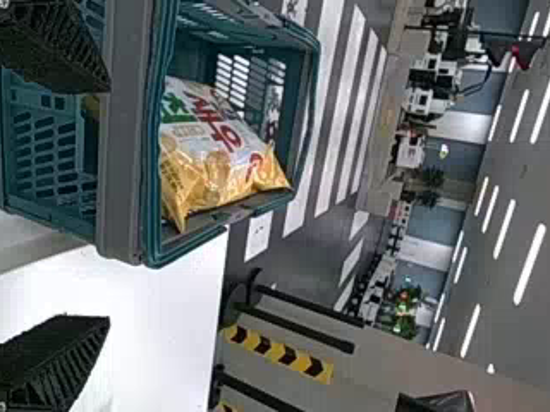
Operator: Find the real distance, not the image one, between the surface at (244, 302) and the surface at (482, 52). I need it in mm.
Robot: 9767 mm.
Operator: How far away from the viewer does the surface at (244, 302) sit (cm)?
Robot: 279.5 cm.
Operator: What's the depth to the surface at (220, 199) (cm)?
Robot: 34.1 cm.
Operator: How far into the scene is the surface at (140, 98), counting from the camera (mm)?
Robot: 215 mm.
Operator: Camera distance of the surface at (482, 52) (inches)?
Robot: 376.1 in.
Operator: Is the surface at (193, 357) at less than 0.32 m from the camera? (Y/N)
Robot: N.
